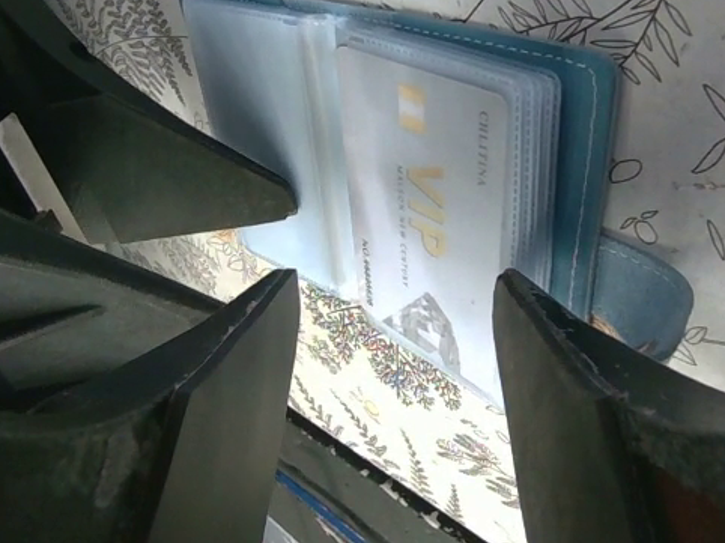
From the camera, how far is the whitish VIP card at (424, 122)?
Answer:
6 inches
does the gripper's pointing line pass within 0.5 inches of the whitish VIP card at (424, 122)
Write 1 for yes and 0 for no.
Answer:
0
